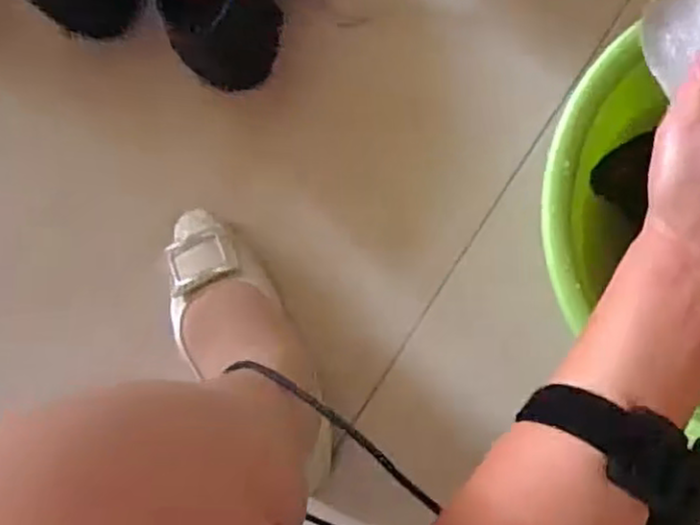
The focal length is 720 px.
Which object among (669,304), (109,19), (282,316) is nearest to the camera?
(669,304)

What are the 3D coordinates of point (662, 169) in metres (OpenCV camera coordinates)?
(0.154, -0.047, 0.330)

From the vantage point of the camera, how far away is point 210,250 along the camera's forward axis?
0.658 metres

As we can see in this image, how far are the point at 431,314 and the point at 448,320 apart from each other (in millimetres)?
16

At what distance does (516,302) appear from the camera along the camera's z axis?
62.9 centimetres

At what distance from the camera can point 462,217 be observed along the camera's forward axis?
0.641 metres

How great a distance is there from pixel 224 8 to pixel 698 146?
461mm

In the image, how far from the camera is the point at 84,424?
0.294 meters

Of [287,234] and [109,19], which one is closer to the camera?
[287,234]

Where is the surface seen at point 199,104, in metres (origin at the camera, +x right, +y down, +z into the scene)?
(-0.142, -0.160, 0.768)

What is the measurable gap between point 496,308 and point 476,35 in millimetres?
243

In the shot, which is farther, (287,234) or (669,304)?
(287,234)

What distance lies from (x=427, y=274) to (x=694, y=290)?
0.345 metres

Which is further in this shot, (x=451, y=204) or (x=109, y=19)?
(x=109, y=19)

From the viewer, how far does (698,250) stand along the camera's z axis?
31.1 cm

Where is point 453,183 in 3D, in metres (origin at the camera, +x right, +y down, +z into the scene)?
(0.097, -0.072, 0.640)

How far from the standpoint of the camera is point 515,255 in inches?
24.95

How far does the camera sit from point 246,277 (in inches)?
25.13

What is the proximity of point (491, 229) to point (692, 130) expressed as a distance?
0.317 metres

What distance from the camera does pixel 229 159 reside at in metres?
0.778

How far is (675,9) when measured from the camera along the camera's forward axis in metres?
0.383

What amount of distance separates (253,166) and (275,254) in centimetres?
16.6

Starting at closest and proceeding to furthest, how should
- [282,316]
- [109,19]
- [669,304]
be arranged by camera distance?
[669,304] → [282,316] → [109,19]
